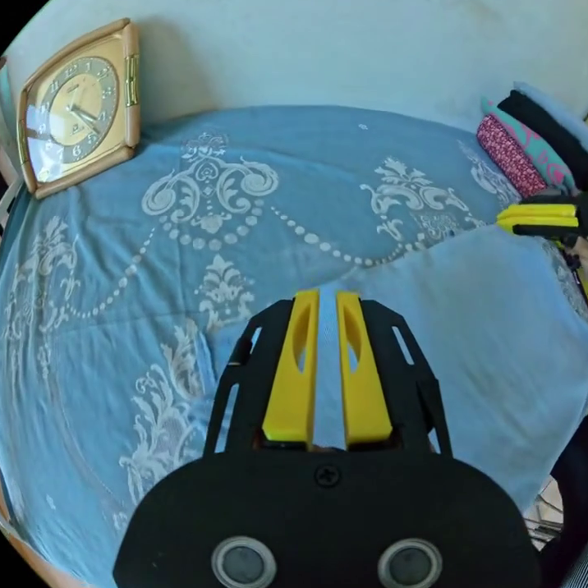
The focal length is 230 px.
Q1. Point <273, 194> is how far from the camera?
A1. 47.9 cm

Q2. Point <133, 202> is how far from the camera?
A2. 46.9 cm

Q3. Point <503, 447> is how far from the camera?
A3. 24.2 cm

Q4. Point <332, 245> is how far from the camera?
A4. 42.6 cm

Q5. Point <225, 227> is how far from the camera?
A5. 43.8 cm

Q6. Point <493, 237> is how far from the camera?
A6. 46.0 cm

